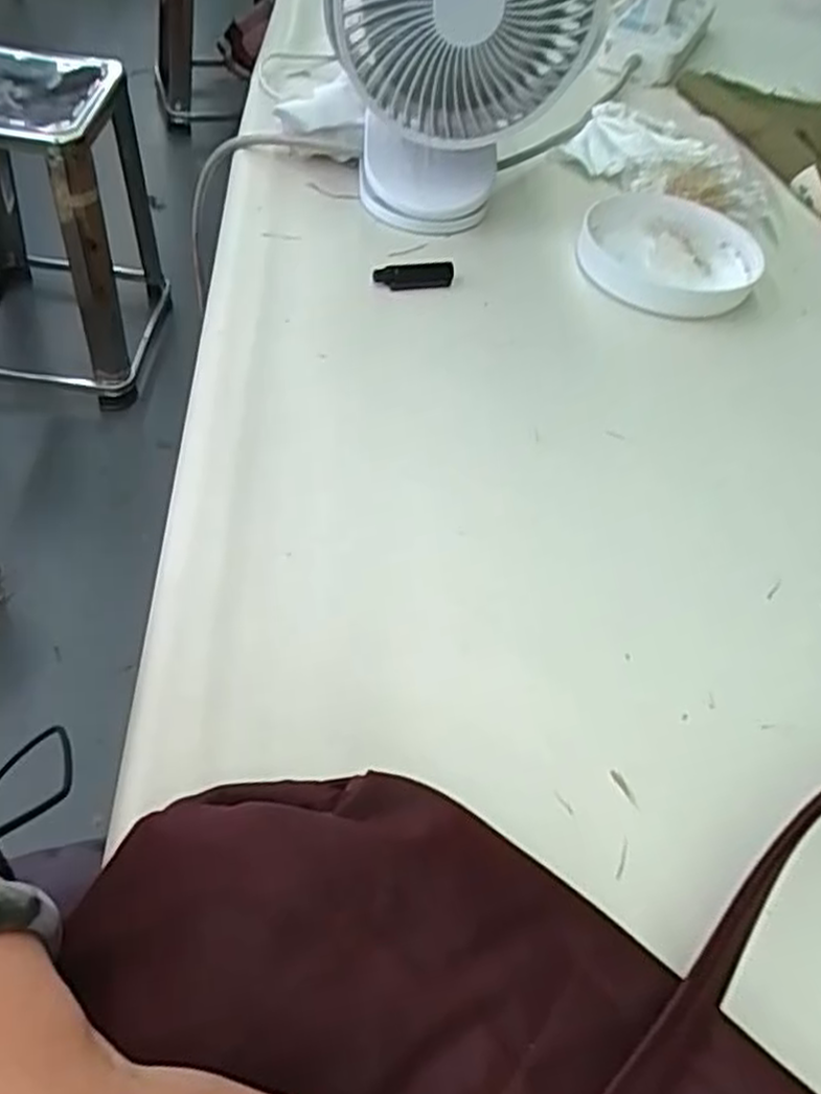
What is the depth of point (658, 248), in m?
0.516
